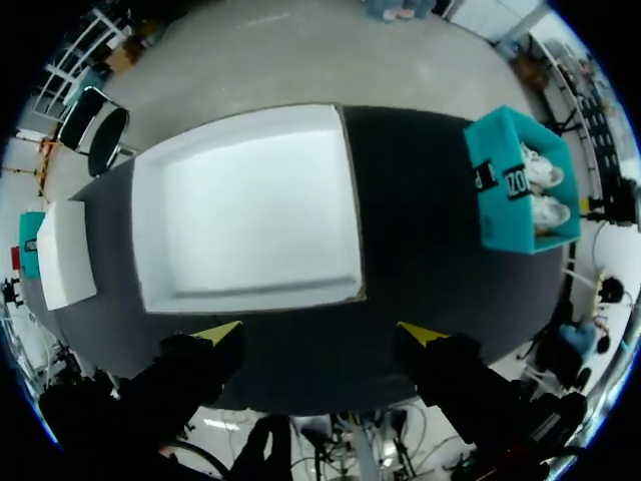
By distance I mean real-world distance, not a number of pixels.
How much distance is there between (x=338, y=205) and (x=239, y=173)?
18.8 cm

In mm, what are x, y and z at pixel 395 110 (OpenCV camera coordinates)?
(153, -285, 358)

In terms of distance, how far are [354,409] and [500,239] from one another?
51.8 cm

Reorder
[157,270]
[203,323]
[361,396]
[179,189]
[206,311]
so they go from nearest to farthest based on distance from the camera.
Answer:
[206,311] → [157,270] → [179,189] → [203,323] → [361,396]

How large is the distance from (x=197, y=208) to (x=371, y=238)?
33.2cm

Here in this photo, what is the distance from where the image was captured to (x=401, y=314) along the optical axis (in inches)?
15.41

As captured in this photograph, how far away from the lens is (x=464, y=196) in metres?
0.378

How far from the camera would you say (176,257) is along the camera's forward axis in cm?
35.4

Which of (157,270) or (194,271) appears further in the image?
(194,271)

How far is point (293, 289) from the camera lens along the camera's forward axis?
35.8 cm

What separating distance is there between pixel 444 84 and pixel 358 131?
708 millimetres

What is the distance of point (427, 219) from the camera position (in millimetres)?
378

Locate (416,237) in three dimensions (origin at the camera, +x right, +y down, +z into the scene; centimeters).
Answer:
(18.1, -1.7, 38.0)

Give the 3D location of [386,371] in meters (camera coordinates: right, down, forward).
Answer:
(0.144, 0.282, 0.403)

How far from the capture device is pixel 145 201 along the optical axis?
0.899 ft

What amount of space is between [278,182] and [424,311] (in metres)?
0.383

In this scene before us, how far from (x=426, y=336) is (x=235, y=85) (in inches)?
61.56

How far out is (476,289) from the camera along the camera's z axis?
1.305 feet

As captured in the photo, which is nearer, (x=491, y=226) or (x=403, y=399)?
(x=491, y=226)

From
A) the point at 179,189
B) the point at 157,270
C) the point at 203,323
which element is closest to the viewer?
the point at 157,270

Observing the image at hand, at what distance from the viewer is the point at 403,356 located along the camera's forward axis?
0.329 ft

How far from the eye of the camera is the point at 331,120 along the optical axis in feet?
0.922

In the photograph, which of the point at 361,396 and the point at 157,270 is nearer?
the point at 157,270
